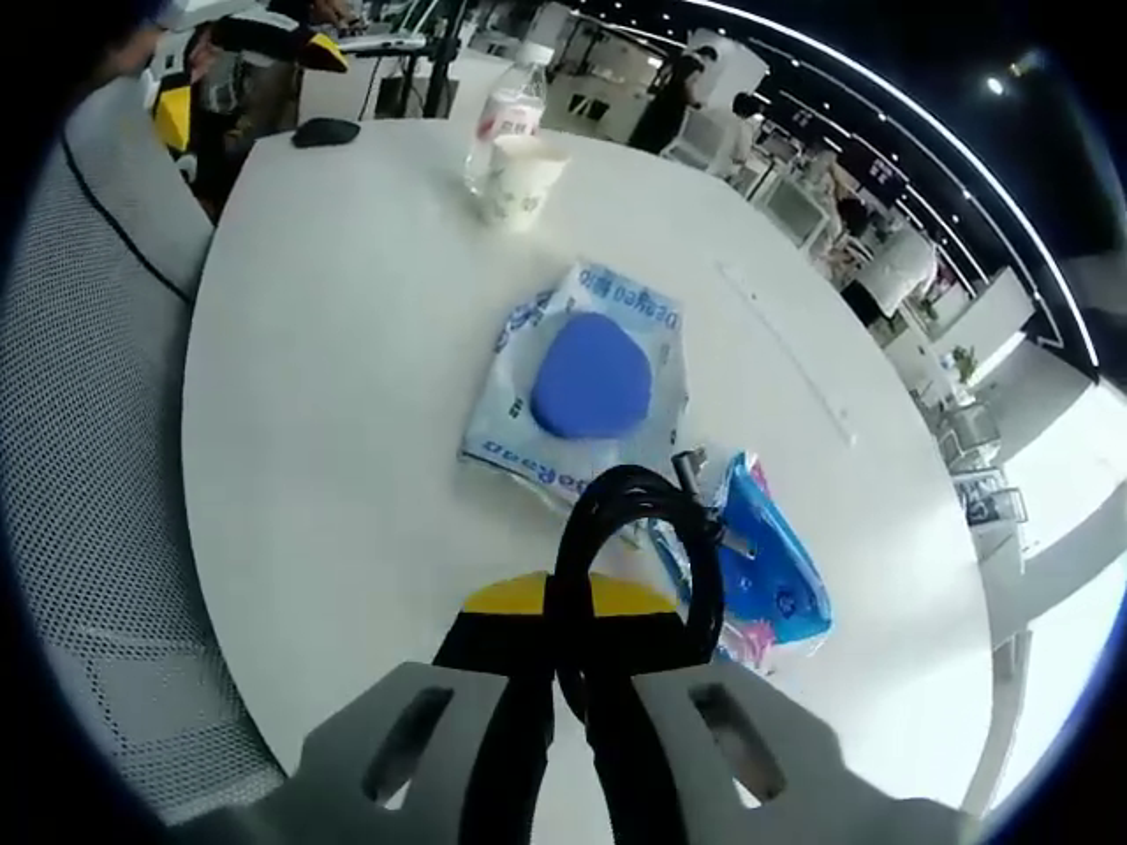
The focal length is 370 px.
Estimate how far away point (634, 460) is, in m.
0.215
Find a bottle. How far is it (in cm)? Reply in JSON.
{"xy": [518, 97], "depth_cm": 24.8}
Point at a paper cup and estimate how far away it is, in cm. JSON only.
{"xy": [525, 166], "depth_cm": 25.1}
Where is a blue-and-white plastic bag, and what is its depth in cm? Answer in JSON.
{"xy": [502, 439], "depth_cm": 19.5}
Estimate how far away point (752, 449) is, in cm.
28.0
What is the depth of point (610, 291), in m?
0.292
